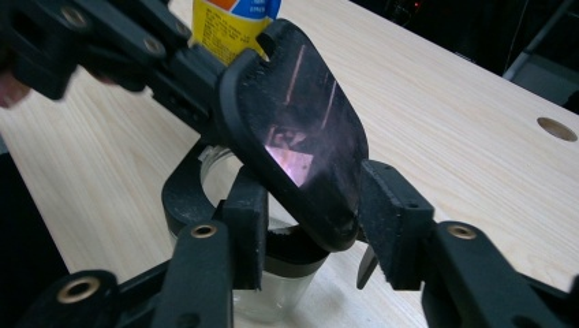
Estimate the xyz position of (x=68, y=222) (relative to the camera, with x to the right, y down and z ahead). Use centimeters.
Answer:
(-14.0, 3.7, 18.7)

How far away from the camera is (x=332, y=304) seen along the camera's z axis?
0.18 m

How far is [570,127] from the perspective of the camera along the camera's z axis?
0.41 meters

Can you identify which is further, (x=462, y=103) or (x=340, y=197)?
(x=462, y=103)

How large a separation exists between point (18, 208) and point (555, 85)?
184.5 centimetres

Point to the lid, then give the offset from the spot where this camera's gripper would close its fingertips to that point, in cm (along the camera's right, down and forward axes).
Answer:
[301,137], offset (-0.4, -1.7, 0.8)

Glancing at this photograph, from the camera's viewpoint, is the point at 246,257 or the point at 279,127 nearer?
the point at 246,257

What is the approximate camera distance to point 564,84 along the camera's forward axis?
131.9 cm

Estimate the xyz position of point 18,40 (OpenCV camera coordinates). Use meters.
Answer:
(-0.081, -0.037, 0.088)

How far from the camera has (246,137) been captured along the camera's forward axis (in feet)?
0.34

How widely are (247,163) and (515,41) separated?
195.9cm

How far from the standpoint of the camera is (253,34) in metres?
0.20

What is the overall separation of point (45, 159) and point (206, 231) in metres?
0.22

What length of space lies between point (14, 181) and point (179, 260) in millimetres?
230

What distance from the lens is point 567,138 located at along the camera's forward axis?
0.38 meters

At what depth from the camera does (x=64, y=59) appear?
9.3 cm

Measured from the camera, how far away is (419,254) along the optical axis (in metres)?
0.07

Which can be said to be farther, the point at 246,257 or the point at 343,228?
the point at 343,228
